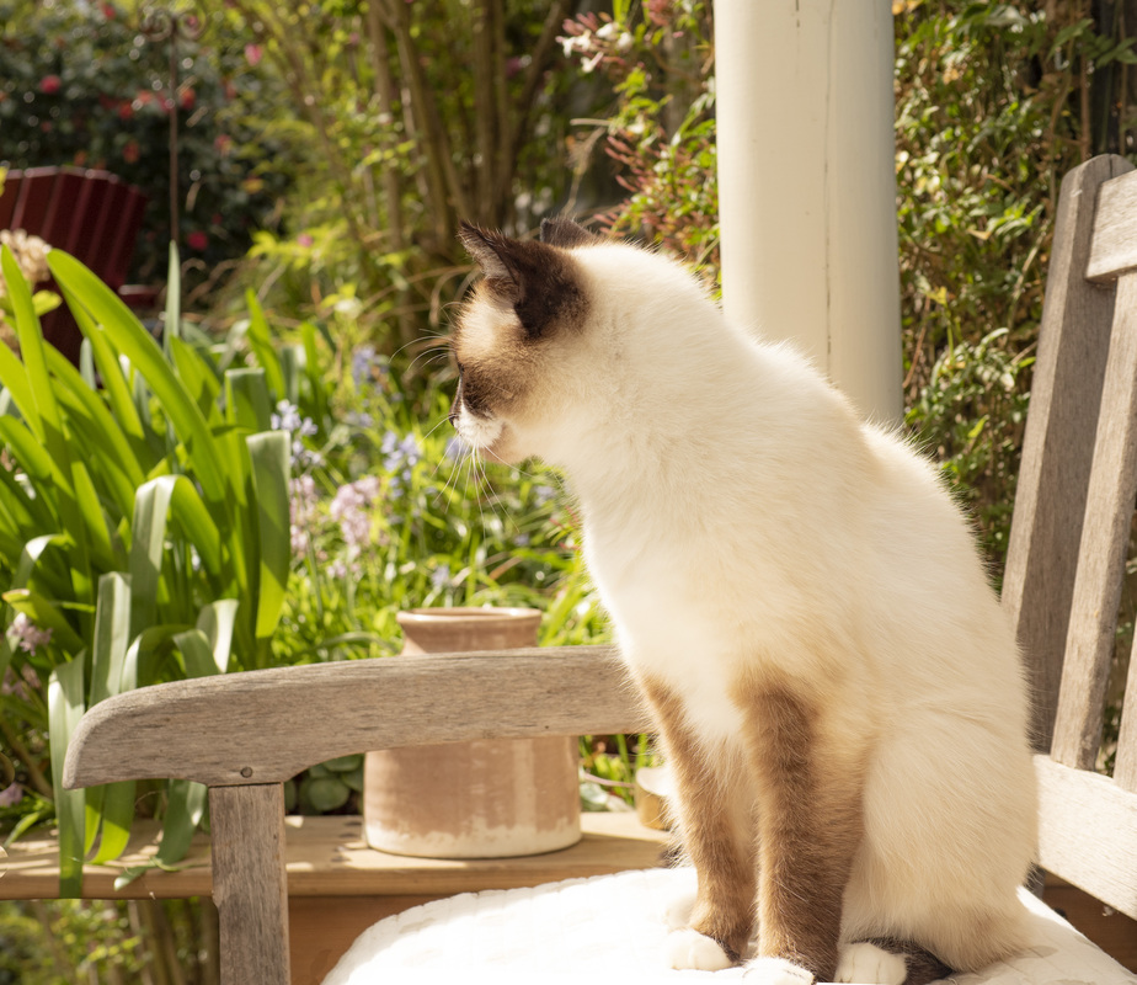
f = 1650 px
### Looking at this photo, is the terracotta pot near (474, 771) farther from the camera than the chair armrest near (348, 715)? (yes/no)
Yes

### Which sits closer to the camera, point (912, 154) or the weathered wood slat near (1057, 441), in this frame?
The weathered wood slat near (1057, 441)

### If I'm looking through this camera, how far away is point (815, 233)?
1.22 m

### Camera-to-point (869, 14) range?
1.22 m

